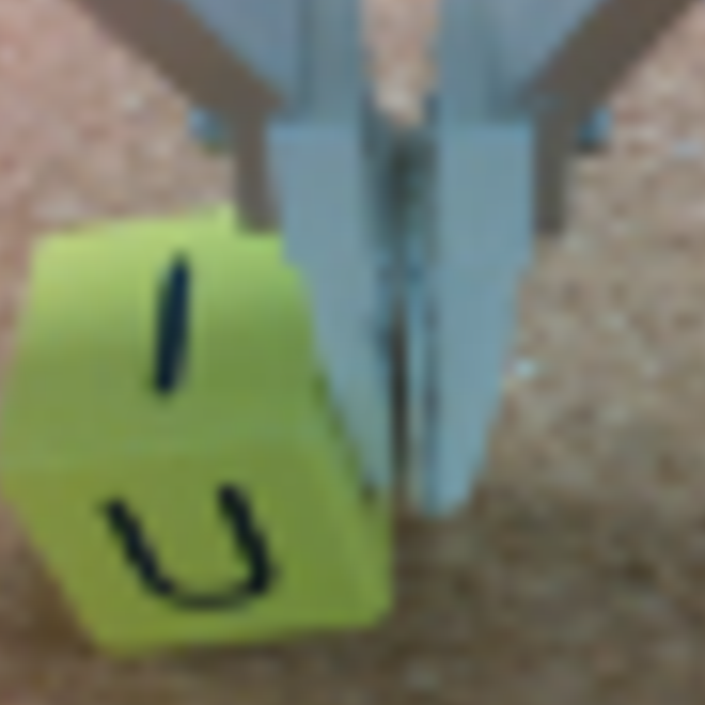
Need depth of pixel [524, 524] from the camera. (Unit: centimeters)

20.0 cm

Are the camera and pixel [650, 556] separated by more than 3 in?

Yes

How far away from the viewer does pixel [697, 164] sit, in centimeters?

24.3 cm

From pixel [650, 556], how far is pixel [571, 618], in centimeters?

1.3 cm

